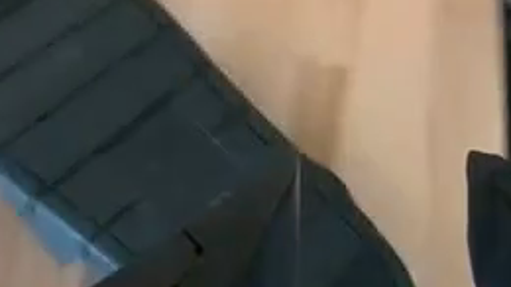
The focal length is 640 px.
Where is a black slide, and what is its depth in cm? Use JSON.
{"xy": [162, 187], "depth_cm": 25.4}
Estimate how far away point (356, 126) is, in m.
0.358
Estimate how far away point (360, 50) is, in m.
0.371
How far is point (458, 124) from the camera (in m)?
0.379
